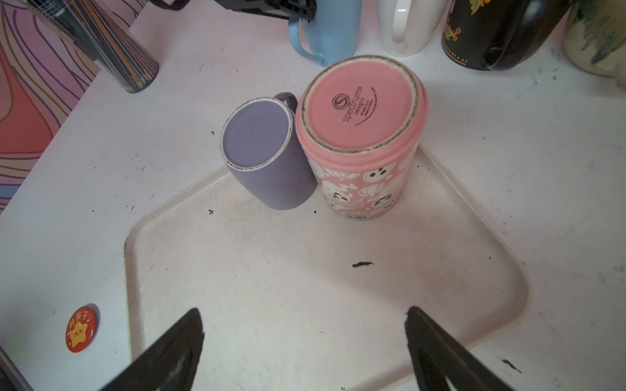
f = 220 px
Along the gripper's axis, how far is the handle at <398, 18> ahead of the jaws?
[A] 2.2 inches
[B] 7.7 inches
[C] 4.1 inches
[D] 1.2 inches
[B]
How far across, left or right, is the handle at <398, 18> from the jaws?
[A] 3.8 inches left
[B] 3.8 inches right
[B]
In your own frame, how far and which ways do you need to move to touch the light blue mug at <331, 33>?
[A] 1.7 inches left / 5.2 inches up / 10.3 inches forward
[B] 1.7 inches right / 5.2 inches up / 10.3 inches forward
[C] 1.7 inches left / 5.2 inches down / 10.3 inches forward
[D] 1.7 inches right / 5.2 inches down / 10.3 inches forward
[B]
